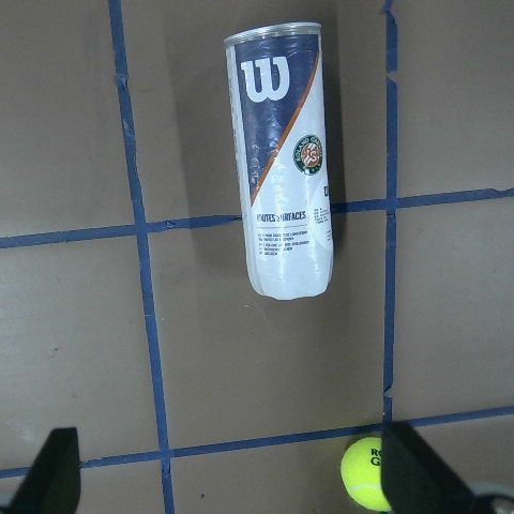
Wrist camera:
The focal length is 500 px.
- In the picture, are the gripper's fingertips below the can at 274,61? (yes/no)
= yes
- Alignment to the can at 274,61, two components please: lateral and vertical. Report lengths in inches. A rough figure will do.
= right by 2 / up by 7
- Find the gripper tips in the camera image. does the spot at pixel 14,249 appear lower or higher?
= higher
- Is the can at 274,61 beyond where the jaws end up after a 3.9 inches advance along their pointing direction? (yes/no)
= yes
